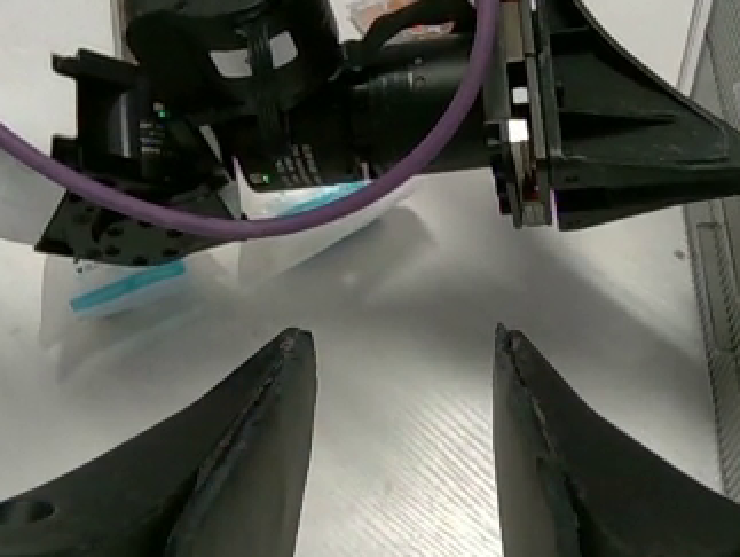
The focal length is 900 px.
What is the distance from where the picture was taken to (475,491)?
17.47 inches

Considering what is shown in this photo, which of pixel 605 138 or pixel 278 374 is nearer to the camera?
pixel 278 374

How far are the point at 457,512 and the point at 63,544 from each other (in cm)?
39.3

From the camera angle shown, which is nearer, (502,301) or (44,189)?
(44,189)

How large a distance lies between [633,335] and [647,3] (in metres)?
0.248

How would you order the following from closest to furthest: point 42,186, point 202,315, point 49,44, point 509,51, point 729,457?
point 509,51 < point 42,186 < point 729,457 < point 202,315 < point 49,44

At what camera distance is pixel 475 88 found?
12.89 inches

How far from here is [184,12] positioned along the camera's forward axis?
0.300m

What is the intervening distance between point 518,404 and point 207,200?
0.276 m

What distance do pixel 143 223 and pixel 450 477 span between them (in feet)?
0.640

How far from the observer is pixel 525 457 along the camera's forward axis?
0.102 metres

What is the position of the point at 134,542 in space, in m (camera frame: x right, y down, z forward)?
(-0.017, 0.019, 0.067)

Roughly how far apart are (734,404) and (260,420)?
348 millimetres

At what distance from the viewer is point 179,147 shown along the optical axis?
1.199 ft

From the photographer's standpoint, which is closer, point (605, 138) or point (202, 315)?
point (605, 138)

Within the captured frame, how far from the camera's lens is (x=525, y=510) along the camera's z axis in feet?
0.333

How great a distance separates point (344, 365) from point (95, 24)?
32.9 centimetres

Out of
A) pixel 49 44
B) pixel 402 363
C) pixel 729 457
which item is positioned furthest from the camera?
pixel 49 44

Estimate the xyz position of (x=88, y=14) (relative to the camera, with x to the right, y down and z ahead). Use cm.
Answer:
(-20.0, -18.8, 64.9)

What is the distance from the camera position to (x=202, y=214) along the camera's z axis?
0.375 meters

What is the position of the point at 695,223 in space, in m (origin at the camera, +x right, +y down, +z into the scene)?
(0.177, -0.030, 0.476)

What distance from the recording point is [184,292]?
52.3 cm

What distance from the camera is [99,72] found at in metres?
0.366
